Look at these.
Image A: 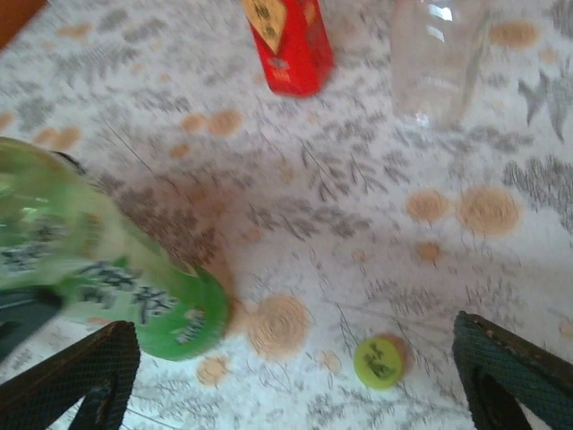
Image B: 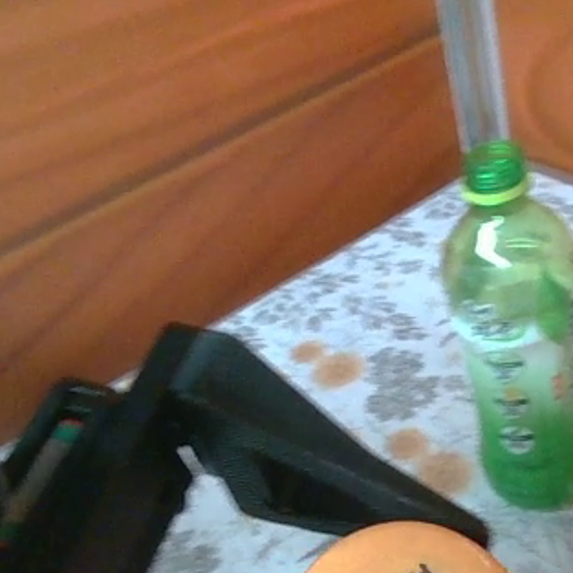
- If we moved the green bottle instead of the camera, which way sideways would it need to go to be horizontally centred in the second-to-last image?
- right
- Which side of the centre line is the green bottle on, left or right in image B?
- right
